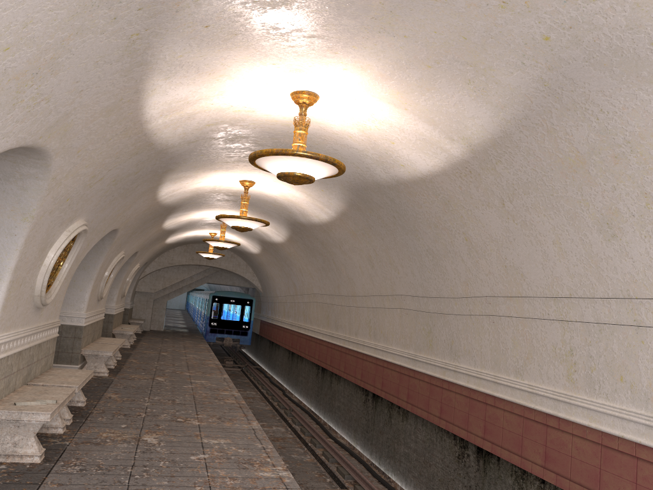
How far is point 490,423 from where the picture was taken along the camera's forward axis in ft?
22.8

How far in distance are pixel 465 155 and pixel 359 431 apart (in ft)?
24.9

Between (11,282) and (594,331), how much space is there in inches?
226

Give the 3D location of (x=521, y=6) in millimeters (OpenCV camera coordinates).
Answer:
(1266, -1543, 3664)

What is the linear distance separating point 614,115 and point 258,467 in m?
4.96

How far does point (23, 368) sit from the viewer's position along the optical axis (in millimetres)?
6900

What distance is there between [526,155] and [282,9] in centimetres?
252

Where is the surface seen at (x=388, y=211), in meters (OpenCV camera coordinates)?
(0.92, -0.50, 8.48)

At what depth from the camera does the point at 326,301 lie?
1462cm

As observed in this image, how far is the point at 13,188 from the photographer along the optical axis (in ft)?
17.0

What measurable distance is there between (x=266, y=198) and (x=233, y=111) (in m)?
5.50

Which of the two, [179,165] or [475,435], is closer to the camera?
[475,435]

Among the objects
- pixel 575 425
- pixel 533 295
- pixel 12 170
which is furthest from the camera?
pixel 533 295

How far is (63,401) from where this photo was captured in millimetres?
6396

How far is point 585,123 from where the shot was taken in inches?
169

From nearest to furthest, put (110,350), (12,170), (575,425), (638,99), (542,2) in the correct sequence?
(542,2), (638,99), (12,170), (575,425), (110,350)

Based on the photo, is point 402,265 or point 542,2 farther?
point 402,265

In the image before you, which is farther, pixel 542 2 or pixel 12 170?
pixel 12 170

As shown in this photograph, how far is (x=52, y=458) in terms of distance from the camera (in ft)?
19.3

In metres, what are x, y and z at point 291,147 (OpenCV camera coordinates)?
(-0.49, -1.37, 7.91)

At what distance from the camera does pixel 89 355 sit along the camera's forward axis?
11417 millimetres

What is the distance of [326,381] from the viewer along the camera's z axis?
47.4 ft

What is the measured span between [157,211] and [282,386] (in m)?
9.65
